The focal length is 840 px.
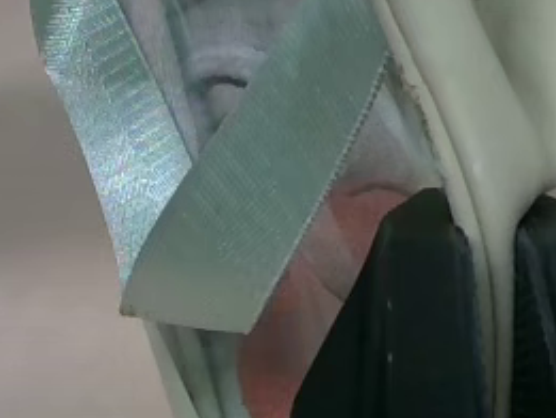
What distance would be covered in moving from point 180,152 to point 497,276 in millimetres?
111

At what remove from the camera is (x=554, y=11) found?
9.9 cm

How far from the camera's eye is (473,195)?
0.08 m

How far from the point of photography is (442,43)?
8.8 centimetres

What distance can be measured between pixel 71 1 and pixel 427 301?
15.9 centimetres

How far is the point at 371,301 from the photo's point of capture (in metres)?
0.07

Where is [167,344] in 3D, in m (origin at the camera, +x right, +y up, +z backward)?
(-0.027, -0.034, -0.224)

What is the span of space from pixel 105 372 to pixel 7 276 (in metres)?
0.04

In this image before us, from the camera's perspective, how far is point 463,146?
8.1 cm

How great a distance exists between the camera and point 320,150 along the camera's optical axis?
105mm

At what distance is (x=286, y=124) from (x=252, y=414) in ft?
0.34

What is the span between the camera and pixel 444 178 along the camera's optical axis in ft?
0.27

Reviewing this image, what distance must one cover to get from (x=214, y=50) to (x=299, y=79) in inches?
4.32

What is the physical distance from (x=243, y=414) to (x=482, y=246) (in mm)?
126

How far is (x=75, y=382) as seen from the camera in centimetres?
22.7

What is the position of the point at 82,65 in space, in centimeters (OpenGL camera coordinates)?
(-4.5, 3.4, -20.1)

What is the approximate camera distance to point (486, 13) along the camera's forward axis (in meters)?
0.10

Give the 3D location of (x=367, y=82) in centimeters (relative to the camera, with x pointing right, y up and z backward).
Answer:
(1.0, 1.5, -9.6)
